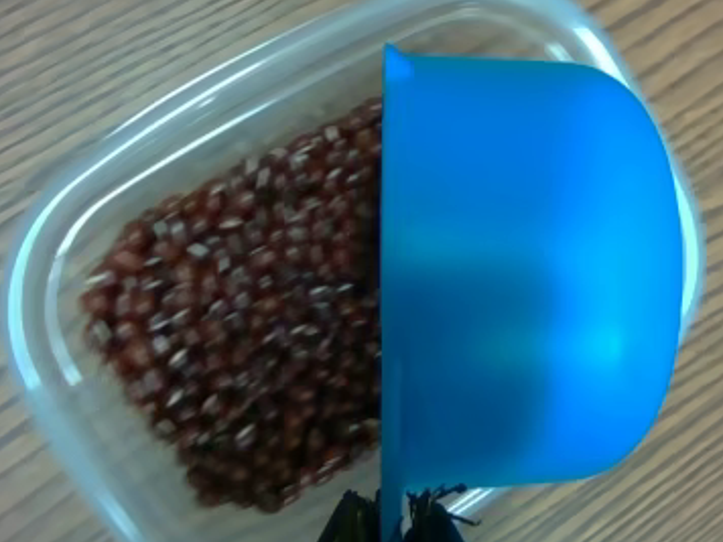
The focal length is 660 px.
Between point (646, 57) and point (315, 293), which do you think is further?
point (646, 57)

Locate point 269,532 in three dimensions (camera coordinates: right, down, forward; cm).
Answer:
(-2.3, 6.7, 16.8)

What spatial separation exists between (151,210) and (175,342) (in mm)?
34

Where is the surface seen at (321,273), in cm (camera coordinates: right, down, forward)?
(-1.0, 0.1, 18.0)

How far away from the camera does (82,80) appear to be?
8.45 inches

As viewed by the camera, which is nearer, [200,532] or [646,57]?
[200,532]

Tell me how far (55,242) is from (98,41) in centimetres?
9.7

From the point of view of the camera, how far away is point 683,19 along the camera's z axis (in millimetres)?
240

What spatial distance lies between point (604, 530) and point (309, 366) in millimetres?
135

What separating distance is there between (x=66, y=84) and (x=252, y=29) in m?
0.061

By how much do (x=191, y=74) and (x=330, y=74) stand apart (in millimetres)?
79

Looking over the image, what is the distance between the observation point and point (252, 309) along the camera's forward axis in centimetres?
17.7

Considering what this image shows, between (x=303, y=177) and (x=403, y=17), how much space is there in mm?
50

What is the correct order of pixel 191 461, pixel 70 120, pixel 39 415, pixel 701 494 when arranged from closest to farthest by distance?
pixel 39 415
pixel 191 461
pixel 70 120
pixel 701 494

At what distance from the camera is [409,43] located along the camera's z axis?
0.536ft

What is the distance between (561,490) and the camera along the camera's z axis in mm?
230

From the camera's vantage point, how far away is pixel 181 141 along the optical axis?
0.501ft

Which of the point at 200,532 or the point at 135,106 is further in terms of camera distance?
the point at 135,106

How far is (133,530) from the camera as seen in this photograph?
14.4 centimetres

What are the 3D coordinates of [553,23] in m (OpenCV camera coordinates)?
(0.047, -0.061, 0.160)

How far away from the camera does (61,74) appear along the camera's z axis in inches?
8.42

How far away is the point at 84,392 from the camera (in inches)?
5.93

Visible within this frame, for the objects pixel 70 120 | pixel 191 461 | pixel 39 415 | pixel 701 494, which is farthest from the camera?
pixel 701 494
